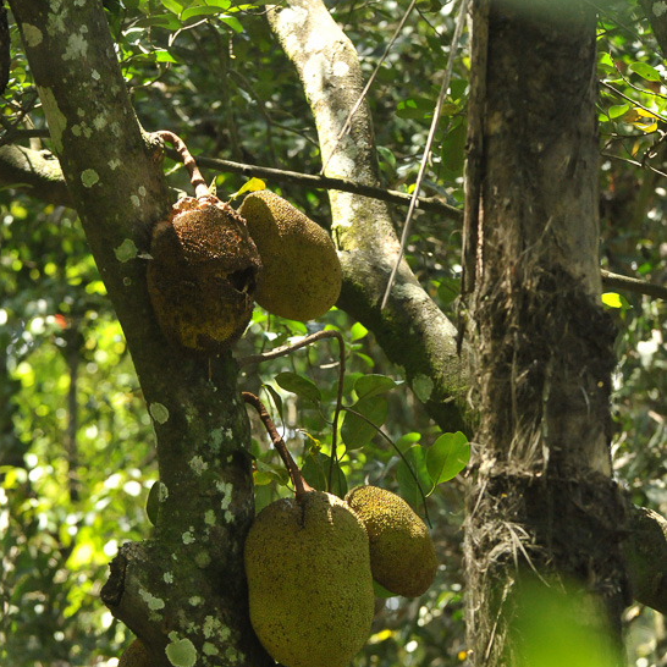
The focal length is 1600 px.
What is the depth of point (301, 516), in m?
3.043
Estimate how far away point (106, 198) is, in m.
3.065
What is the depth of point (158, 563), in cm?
293.5
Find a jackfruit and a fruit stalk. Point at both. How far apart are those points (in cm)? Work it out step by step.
Jackfruit: pixel (310, 582), depth ~ 296.1 cm
Fruit stalk: pixel (279, 446), depth ~ 317.2 cm
Gap across the image ~ 26.2 cm
Depth gap = 317.2 - 296.1 = 21.1 cm
Total distance = sqrt(gap across the image**2 + depth gap**2) = sqrt(26.2**2 + 21.1**2) = 33.6 cm
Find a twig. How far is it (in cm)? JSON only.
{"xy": [430, 137], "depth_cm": 260.6}
